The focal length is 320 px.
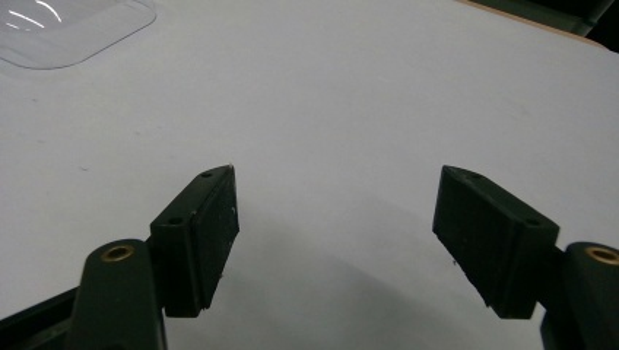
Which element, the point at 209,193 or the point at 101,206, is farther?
the point at 101,206

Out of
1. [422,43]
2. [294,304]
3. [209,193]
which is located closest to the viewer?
[209,193]

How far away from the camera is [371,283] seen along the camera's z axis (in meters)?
0.160

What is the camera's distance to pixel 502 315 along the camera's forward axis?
2.98 inches

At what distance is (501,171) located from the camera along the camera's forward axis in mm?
226

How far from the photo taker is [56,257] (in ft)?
0.475

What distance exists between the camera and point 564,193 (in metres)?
0.223

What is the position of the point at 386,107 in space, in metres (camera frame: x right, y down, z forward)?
(0.062, -0.054, 0.254)

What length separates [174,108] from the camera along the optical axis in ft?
0.712

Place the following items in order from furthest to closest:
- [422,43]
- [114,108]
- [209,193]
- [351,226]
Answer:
[422,43] → [114,108] → [351,226] → [209,193]

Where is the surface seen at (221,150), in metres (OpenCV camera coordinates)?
(-0.055, -0.015, 0.199)

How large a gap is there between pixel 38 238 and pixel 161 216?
124 mm

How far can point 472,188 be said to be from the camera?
8.6 centimetres

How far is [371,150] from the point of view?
22.0cm

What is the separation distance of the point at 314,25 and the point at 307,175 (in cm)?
19.9

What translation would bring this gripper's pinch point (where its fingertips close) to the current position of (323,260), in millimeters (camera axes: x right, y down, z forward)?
(-1, 38, 51)

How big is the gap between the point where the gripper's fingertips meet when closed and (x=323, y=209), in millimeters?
72

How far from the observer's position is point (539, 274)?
0.071 metres

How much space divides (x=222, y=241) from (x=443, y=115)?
0.226m

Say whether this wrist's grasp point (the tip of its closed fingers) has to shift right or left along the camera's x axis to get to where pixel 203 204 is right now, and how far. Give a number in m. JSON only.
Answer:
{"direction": "left", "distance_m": 0.034}

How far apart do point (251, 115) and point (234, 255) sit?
10.5 centimetres

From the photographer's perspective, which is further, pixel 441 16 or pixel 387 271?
pixel 441 16

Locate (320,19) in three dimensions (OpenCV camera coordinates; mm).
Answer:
(12, -165, 335)

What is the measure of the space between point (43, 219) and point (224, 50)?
0.183m

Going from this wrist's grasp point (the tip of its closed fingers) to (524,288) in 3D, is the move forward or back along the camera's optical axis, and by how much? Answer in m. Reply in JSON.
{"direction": "back", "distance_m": 0.040}

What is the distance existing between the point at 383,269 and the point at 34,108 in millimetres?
234
